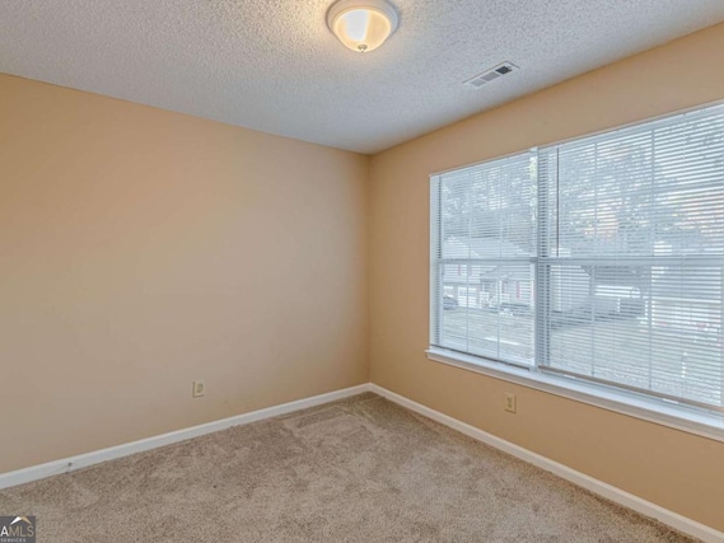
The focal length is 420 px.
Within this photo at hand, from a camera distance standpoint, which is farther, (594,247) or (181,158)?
(181,158)

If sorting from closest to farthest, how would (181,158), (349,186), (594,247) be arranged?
(594,247) < (181,158) < (349,186)

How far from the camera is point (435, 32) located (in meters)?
2.03

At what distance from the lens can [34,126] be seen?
8.16ft

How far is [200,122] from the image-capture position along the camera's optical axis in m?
3.05

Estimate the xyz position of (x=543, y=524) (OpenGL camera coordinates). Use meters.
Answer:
(0.91, -1.27, -2.12)

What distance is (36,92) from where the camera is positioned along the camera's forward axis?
2.49 metres

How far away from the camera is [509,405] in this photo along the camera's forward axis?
2814 millimetres

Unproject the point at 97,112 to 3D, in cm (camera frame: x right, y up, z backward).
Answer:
(-167, 100, -267)

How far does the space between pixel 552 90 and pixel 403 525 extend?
8.54ft

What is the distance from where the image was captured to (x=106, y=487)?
7.93 feet

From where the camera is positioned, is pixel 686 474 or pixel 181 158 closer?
pixel 686 474

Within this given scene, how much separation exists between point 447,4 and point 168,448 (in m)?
3.09

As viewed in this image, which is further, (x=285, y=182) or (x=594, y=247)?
(x=285, y=182)

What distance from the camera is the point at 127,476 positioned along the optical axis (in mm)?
2539

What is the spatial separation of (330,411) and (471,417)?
3.81ft

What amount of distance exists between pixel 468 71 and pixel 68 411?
3.15m

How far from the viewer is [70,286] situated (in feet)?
8.58

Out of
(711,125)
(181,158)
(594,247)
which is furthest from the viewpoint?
(181,158)

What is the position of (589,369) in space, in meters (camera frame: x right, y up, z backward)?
(1.32, -0.57, -2.46)

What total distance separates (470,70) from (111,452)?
3.22 metres

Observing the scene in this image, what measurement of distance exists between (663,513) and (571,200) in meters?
1.70

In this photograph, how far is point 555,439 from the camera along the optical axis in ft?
8.41
